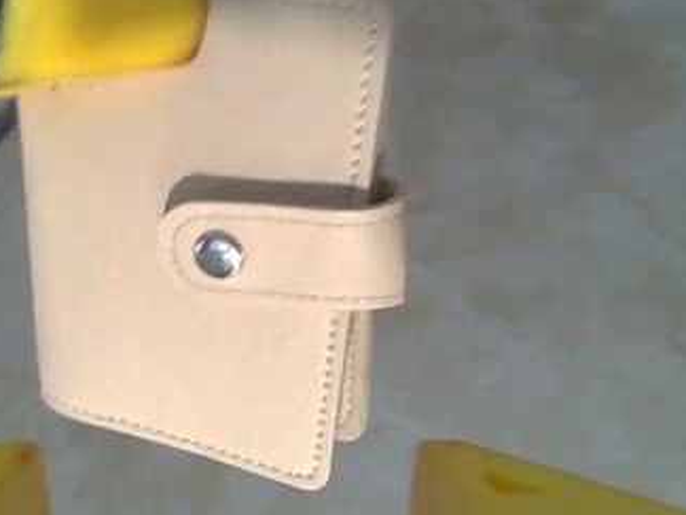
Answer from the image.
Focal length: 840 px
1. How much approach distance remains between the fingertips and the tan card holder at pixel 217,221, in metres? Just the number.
0.076
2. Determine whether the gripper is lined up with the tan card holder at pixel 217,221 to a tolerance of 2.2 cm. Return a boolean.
True
